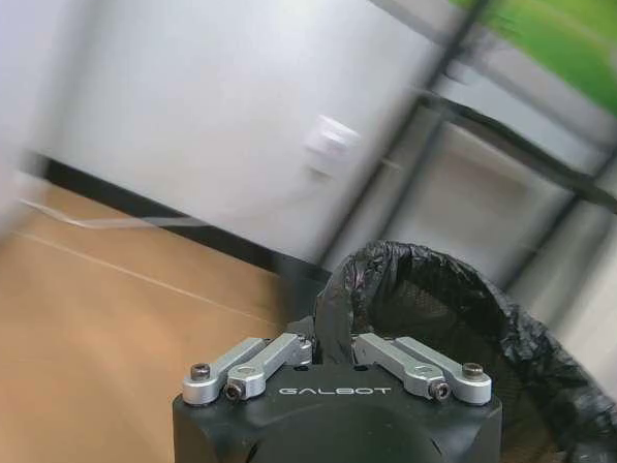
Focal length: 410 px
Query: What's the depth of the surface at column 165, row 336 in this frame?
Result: around 0.726 m
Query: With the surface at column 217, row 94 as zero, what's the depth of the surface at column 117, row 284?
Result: around -0.147 m
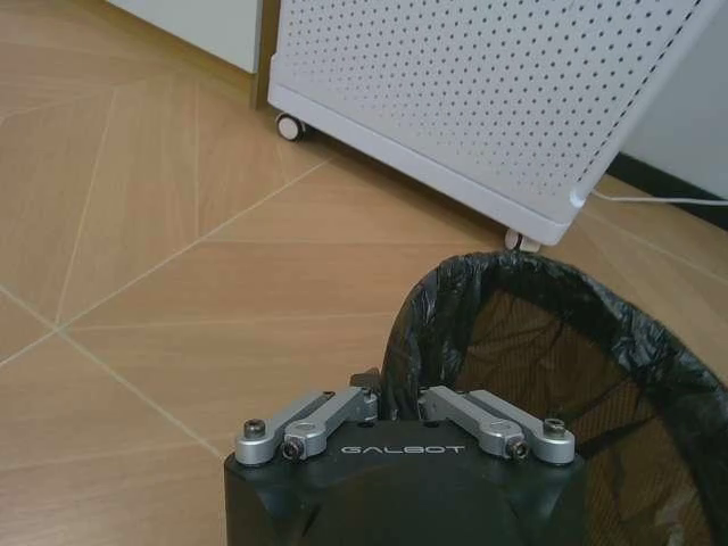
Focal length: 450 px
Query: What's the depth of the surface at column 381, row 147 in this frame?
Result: around 0.741 m
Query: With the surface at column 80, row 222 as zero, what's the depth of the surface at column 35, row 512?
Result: around -0.246 m
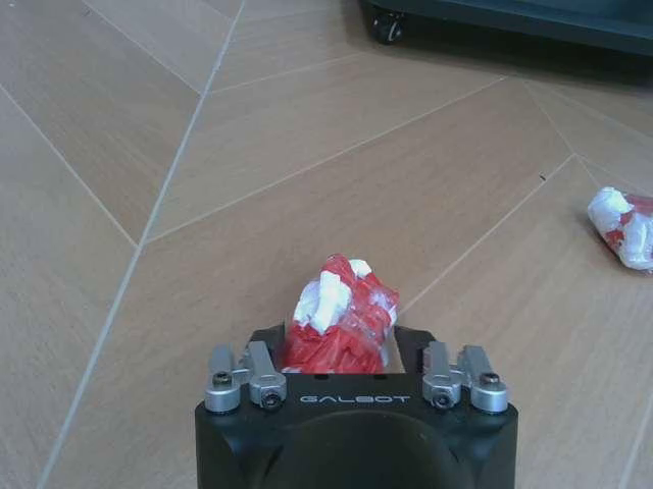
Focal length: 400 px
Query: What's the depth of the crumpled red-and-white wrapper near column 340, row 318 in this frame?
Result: around 0.190 m
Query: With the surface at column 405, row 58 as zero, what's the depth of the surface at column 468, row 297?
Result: around -0.252 m
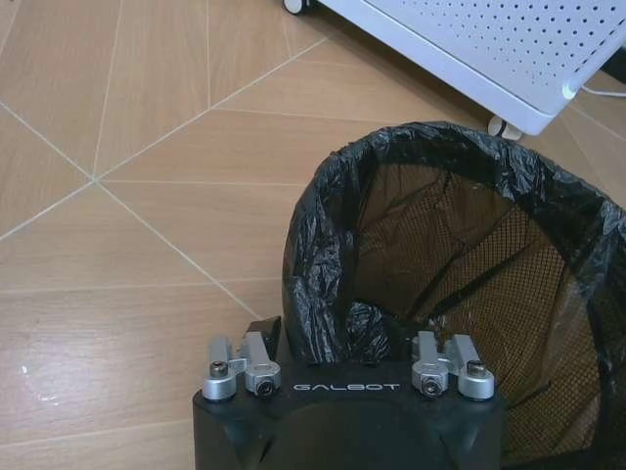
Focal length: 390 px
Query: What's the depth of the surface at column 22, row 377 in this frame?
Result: around 0.358 m
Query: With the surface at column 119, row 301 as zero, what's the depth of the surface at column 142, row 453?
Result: around -0.070 m
